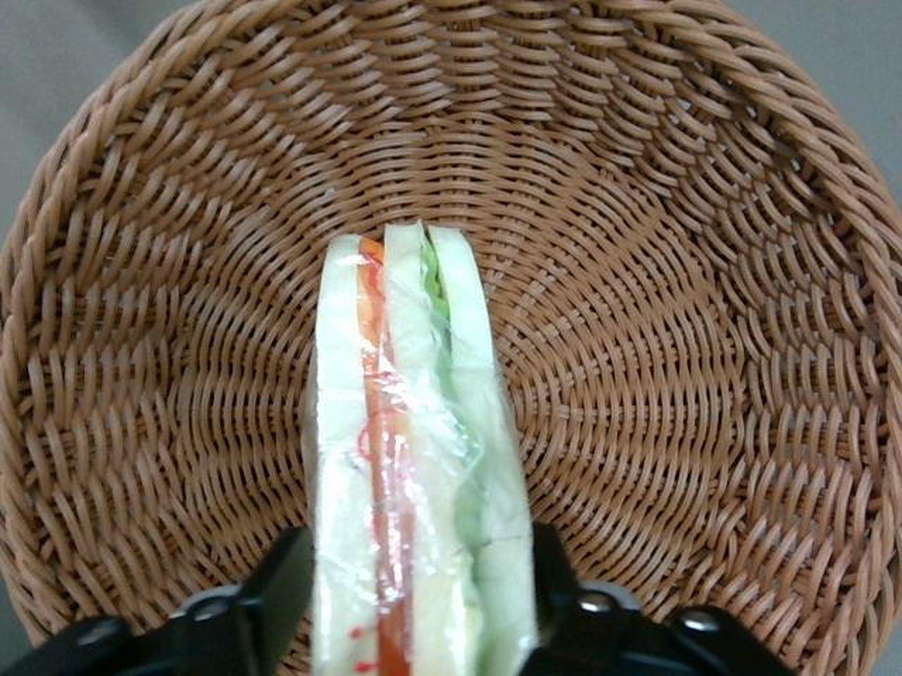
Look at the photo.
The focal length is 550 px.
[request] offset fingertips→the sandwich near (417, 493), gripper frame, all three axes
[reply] 0.3 centimetres to the right / 2.4 centimetres up / 3.2 centimetres back
